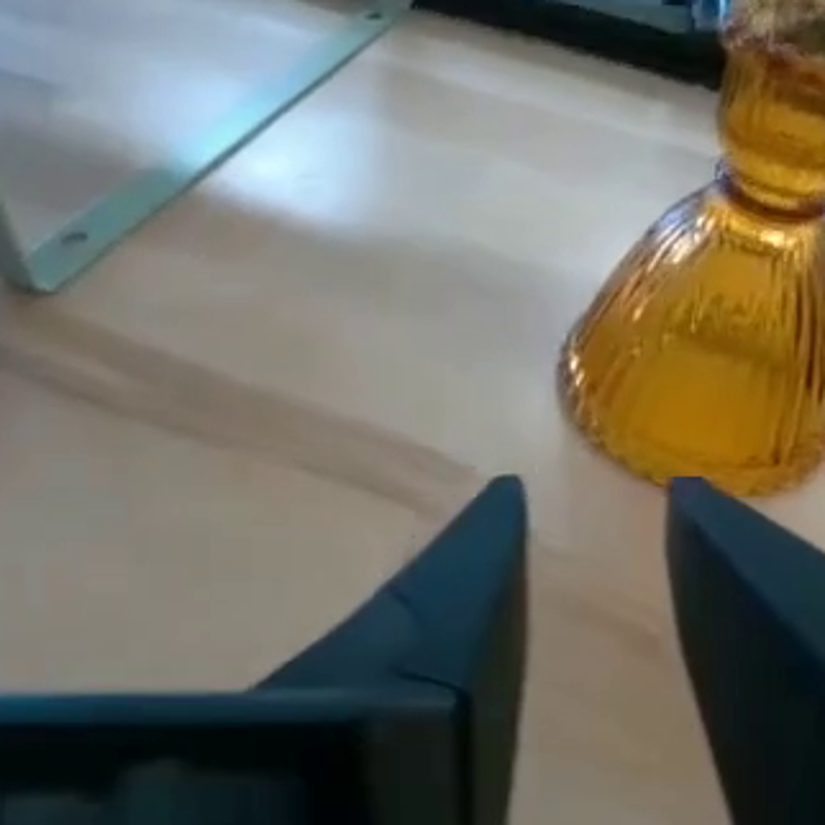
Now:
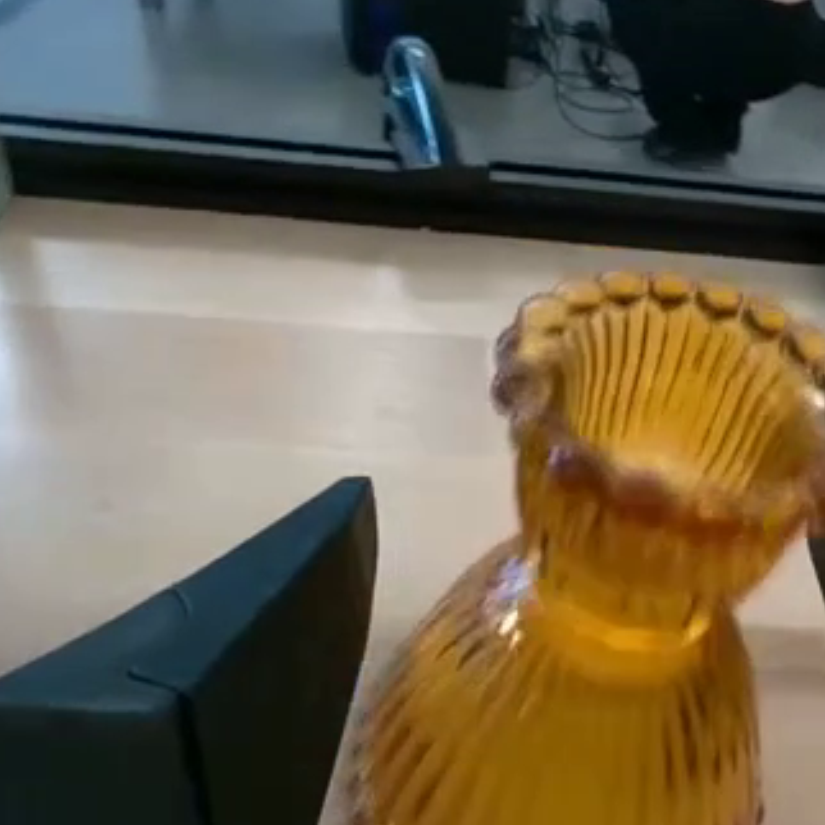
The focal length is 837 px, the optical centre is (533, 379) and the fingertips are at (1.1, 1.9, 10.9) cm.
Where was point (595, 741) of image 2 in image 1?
[739, 278]
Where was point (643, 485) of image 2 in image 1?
[783, 55]
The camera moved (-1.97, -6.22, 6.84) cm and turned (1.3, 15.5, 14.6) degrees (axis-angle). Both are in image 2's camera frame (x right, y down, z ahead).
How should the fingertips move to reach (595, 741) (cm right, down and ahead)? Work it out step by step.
Same point in image 1: (739, 278)
Lens distortion: small
Without the rotation = (739, 278) rotated by (-1.3, -15.5, -14.6) degrees = (482, 280)
Disparity in y = 280 - 741 = -461 px
Pixels from centre = 280 - 379 = -99 px
Depth = (focal length * move down - pixels from centre * move ahead) / disparity = (837 * (-6.22) - (-99) * 6.84) / (-461) = (-5206.14 - (-677.16)) / (-461) = -4528.98 / (-461) = 9.8 cm
Right of the camera = (x - centre x) * depth / focal length = (595 - 533) * 9.8 / 837 = 0.7 cm
Down from the camera = (y - centre y) * depth / focal length = (741 - 379) * 9.8 / 837 = 4.2 cm
Offset = (right, down, depth) - fingertips = (0.7, 4.2, 9.8) - (1.1, 1.9, 10.9) = (-0.4, 2.3, -1.1) cm
Between the fingers? no
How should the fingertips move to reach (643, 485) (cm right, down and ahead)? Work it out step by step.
Same point in image 1: (783, 55)
Lens distortion: small
Without the rotation = (783, 55) rotated by (-1.3, -15.5, -14.6) degrees = (468, 63)
Disparity in y = 63 - 485 = -422 px
Pixels from centre = 63 - 379 = -316 px
Depth = (focal length * move down - pixels from centre * move ahead) / disparity = (837 * (-6.22) - (-316) * 6.84) / (-422) = (-5206.14 - (-2161.44)) / (-422) = -3044.7 / (-422) = 7.2 cm
Right of the camera = (x - centre x) * depth / focal length = (643 - 533) * 7.2 / 837 = 0.9 cm
Down from the camera = (y - centre y) * depth / focal length = (485 - 379) * 7.2 / 837 = 0.9 cm
Offset = (right, down, depth) - fingertips = (0.9, 0.9, 7.2) - (1.1, 1.9, 10.9) = (-0.2, -1.0, -3.7) cm
Between the fingers? no
